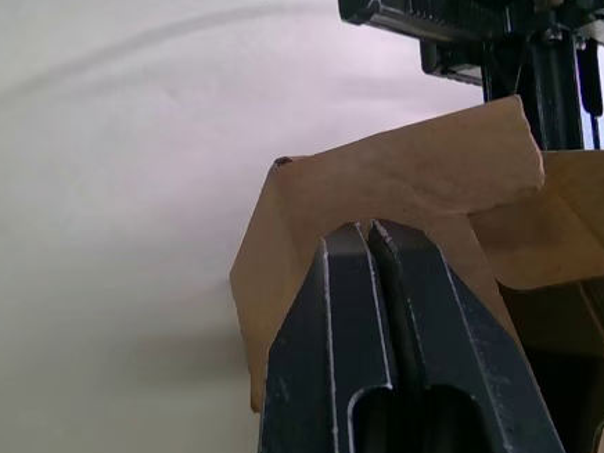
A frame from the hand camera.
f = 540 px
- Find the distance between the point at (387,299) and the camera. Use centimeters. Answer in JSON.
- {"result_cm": 7.4}
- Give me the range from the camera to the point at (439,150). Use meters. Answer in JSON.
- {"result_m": 0.112}
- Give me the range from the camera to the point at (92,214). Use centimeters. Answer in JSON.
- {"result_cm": 16.1}
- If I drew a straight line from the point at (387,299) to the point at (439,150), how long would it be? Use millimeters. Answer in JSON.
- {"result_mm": 49}
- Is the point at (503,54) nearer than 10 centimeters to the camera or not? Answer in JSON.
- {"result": false}
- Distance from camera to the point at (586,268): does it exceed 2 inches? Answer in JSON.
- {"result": true}
